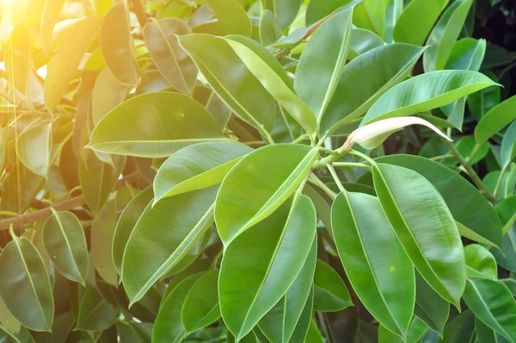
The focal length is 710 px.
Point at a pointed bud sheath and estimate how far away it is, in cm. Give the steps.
Pixel: (383, 131)
Opposite edges: (346, 140), (429, 122)
Size in pixels = sqrt((429 - 346)^2 + (140 - 122)^2) = 85 px
True size: about 8.2 cm
Depth = focal length * true size / size in pixels = 710 * 8.2 / 85 = 68.5 cm
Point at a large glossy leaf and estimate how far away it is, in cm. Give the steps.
Pixel: (372, 266)
Opposite edges: (345, 192), (405, 333)
Size in pixels = sqrt((405 - 345)^2 + (333 - 192)^2) = 153 px
True size: about 16.1 cm
Depth = focal length * true size / size in pixels = 710 * 16.1 / 153 = 74.7 cm
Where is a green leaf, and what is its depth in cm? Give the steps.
Pixel: (268, 264)
Opposite edges: (225, 322), (308, 198)
Size in pixels = sqrt((308 - 225)^2 + (322 - 198)^2) = 149 px
True size: about 15.0 cm
Depth = focal length * true size / size in pixels = 710 * 15.0 / 149 = 71.5 cm
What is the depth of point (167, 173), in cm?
75.4
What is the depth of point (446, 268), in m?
0.699
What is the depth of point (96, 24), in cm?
93.5
